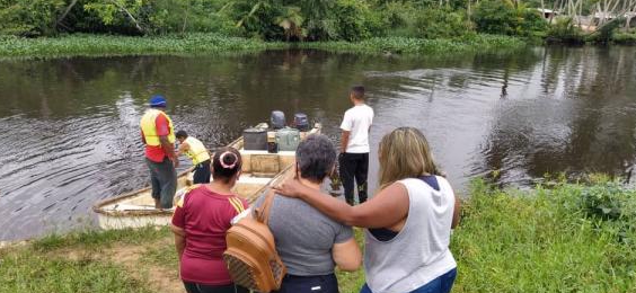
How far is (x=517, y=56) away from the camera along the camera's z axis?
32.8m

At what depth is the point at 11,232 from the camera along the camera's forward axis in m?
7.68

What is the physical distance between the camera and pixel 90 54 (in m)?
27.1

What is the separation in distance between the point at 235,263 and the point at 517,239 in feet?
12.4

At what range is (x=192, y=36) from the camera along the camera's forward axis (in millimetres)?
32895

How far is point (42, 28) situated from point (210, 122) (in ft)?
67.9

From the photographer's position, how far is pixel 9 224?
7.90m

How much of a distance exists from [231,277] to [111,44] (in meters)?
28.7

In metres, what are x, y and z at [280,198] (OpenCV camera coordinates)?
(-0.19, 0.26, 2.60)

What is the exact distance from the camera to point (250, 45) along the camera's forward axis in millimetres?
32075

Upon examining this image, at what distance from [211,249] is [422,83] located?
19.6 meters

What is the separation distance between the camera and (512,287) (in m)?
4.31

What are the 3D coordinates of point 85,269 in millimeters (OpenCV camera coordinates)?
(-2252, 1194, 5113)

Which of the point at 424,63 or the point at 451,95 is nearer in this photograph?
the point at 451,95

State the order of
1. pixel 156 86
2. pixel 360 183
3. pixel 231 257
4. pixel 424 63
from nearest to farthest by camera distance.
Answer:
pixel 231 257 → pixel 360 183 → pixel 156 86 → pixel 424 63

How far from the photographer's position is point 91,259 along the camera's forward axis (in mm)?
5484

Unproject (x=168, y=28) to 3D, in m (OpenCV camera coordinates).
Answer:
(-9.57, -7.55, 33.92)

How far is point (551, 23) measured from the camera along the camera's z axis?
44482 millimetres

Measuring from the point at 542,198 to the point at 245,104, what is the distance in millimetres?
11575

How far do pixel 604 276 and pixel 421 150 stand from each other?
2685 mm

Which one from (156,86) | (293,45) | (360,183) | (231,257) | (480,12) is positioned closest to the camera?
(231,257)

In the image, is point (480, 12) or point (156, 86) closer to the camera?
point (156, 86)

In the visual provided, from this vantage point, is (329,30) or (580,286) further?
(329,30)
